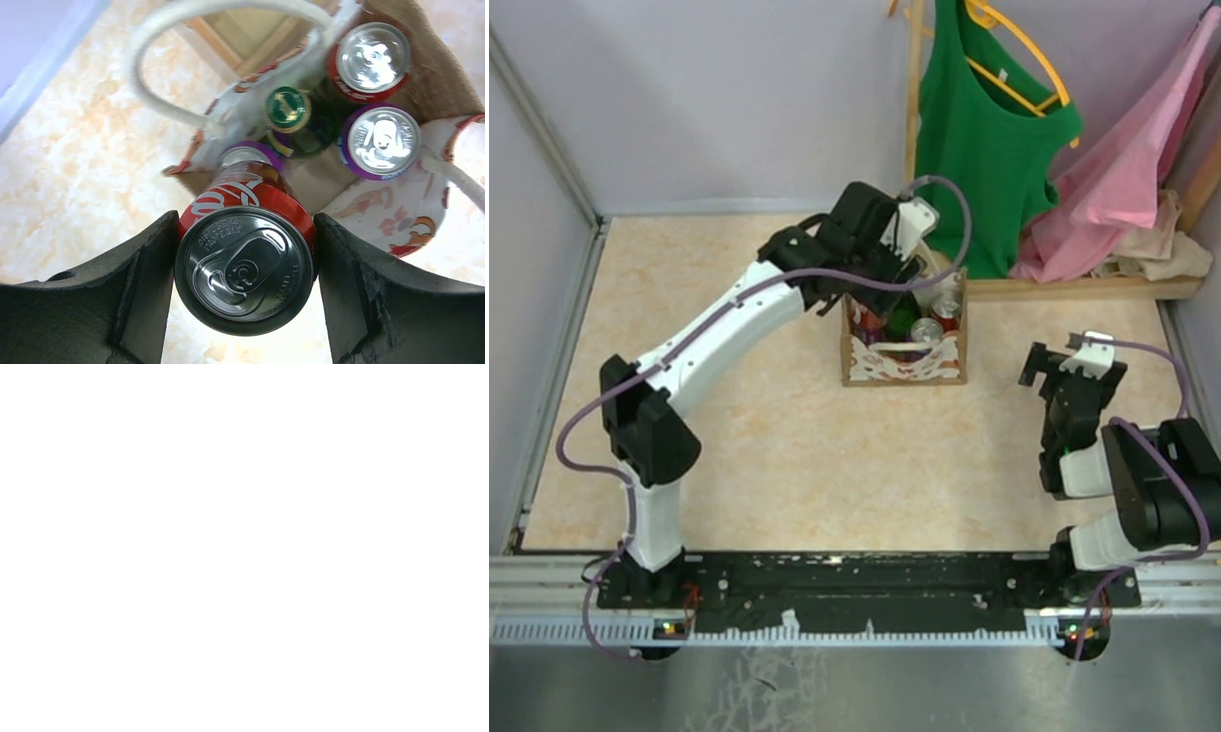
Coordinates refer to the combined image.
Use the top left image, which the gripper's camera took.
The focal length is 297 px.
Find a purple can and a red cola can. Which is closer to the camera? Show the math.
Purple can: pixel (380, 139), depth ≈ 23.4 cm
Red cola can: pixel (244, 269), depth ≈ 11.3 cm
Comparison: 11.3 < 23.4
Closer to the camera: red cola can
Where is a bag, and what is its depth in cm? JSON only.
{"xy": [394, 220], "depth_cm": 25.6}
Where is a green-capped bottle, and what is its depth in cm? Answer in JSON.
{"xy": [288, 108], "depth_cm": 17.7}
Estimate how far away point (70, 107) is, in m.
0.435
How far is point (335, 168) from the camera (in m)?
0.353
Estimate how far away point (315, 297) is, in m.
0.369
